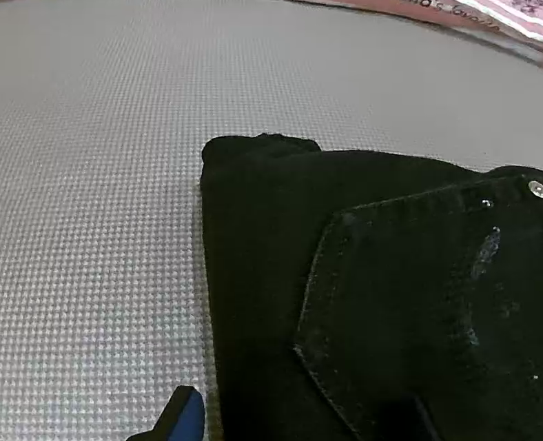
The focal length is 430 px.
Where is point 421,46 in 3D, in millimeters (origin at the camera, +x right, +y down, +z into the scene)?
(144, -179, 381)

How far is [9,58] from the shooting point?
0.874 ft

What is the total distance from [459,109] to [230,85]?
0.591 feet

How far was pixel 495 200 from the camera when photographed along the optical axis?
0.144 metres

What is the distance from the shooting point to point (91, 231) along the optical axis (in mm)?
179

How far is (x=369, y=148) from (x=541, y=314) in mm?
149

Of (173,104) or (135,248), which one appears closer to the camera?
(135,248)

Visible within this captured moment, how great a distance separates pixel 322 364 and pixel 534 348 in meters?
0.076

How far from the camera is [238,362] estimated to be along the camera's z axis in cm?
11.8

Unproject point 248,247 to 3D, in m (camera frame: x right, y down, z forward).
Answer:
(-0.007, 0.009, 0.136)

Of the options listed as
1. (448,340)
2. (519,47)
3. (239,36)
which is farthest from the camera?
(519,47)

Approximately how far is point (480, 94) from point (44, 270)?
36.5 centimetres

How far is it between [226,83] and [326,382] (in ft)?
0.706

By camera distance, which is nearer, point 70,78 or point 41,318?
point 41,318

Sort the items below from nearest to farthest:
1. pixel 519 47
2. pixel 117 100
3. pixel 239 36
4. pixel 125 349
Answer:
pixel 125 349 < pixel 117 100 < pixel 239 36 < pixel 519 47

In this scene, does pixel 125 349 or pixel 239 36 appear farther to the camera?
pixel 239 36

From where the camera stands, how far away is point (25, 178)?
19.3cm

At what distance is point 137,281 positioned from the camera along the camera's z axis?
0.545ft

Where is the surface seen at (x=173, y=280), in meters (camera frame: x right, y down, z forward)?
(-0.040, 0.024, 0.169)

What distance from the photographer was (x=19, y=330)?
14.3 cm

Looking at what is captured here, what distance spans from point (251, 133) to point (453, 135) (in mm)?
146

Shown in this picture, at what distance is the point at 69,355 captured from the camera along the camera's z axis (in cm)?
14.1

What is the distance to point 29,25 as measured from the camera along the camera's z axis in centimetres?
30.3
